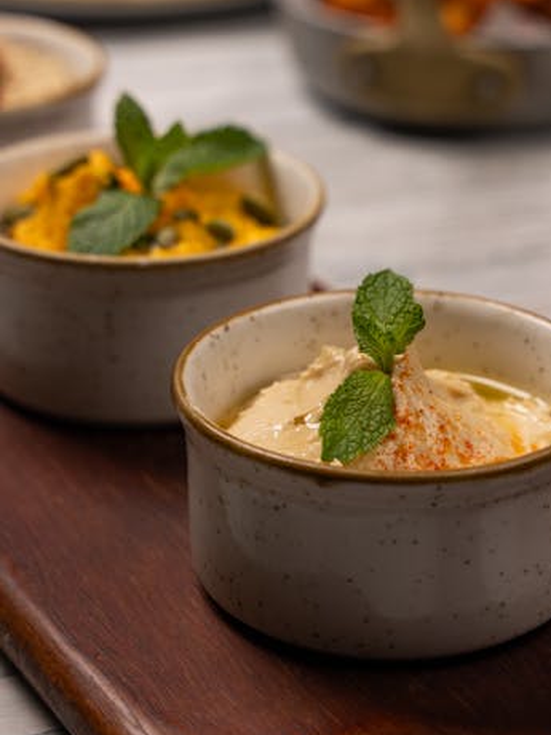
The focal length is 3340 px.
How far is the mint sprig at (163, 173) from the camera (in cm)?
93.3
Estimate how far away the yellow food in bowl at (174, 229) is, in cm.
92.8
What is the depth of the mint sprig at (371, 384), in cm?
82.3
